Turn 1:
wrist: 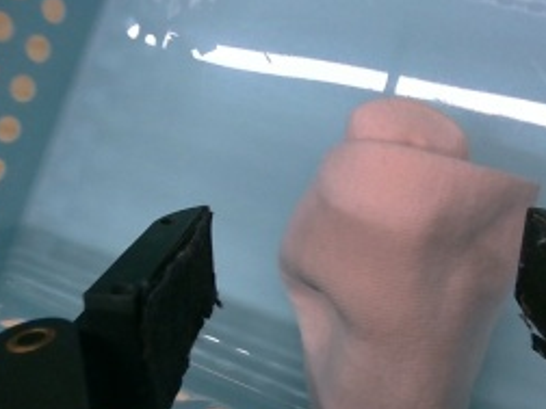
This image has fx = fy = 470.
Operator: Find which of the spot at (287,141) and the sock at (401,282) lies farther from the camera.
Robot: the spot at (287,141)
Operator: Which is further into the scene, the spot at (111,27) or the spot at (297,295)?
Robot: the spot at (111,27)
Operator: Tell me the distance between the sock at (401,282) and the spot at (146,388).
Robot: 0.061 m
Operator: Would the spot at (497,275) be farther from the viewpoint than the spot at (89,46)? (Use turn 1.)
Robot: no
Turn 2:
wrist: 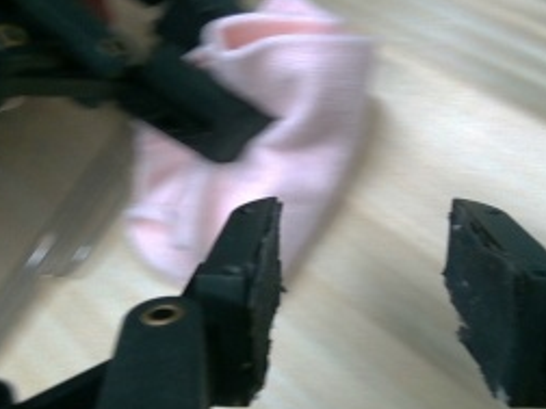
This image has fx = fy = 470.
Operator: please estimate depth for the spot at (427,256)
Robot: 0.135 m
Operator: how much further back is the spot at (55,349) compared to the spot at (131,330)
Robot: 0.101 m
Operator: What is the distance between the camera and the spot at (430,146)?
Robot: 0.144 m
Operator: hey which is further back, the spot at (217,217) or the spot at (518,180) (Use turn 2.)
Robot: the spot at (217,217)
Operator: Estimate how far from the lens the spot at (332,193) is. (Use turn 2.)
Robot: 0.148 m
